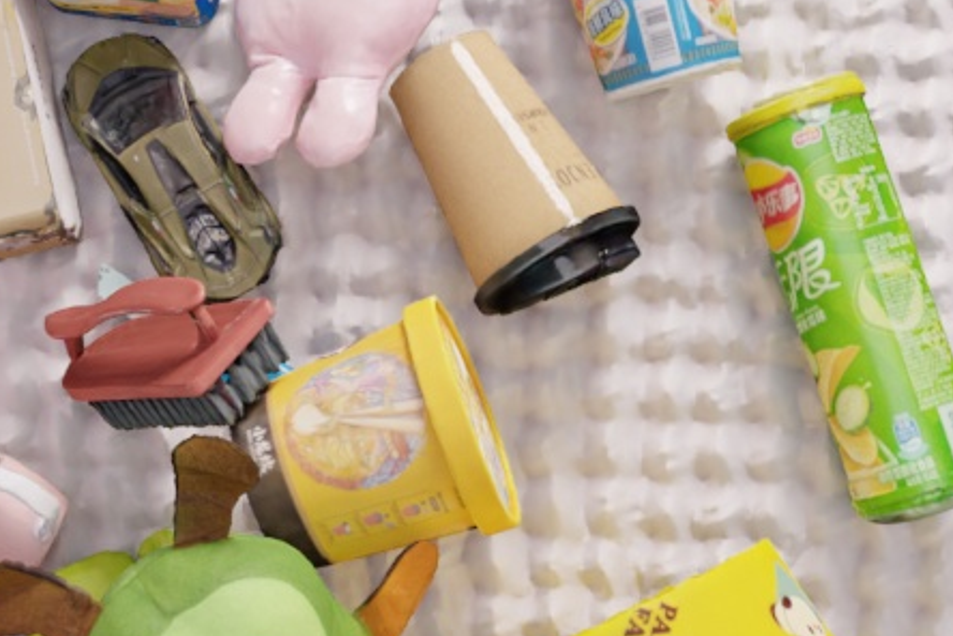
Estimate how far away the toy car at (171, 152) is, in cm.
102.8
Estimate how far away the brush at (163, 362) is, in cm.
97.6
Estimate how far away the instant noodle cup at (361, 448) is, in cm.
96.0
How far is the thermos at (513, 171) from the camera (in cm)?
99.6
